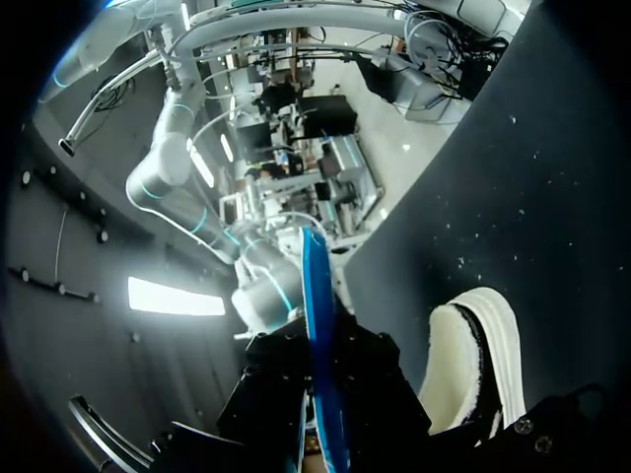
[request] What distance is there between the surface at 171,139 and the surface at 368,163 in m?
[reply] 1.80 m
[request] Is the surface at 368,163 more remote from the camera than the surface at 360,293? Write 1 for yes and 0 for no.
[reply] 1
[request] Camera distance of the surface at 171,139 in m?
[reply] 0.35 m
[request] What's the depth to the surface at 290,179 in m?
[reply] 2.11 m
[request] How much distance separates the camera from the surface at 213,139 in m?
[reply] 4.27 m
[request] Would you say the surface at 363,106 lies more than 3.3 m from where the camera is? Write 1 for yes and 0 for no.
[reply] 0
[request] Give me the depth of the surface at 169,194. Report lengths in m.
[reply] 0.41 m
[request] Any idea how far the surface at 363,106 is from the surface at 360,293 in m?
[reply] 1.78 m
